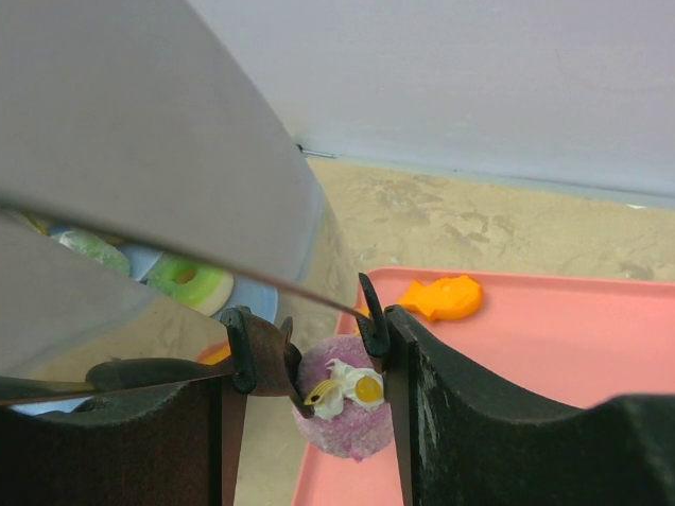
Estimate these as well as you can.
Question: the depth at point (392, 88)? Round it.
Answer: Approximately 44 centimeters.

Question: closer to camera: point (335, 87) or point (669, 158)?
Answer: Point (669, 158).

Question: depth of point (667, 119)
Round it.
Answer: Approximately 36 centimeters.

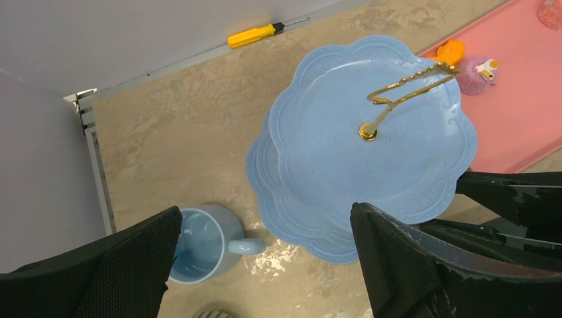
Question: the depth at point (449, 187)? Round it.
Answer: Approximately 21 centimeters.

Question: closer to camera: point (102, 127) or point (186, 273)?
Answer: Point (186, 273).

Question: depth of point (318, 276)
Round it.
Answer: Approximately 41 centimeters.

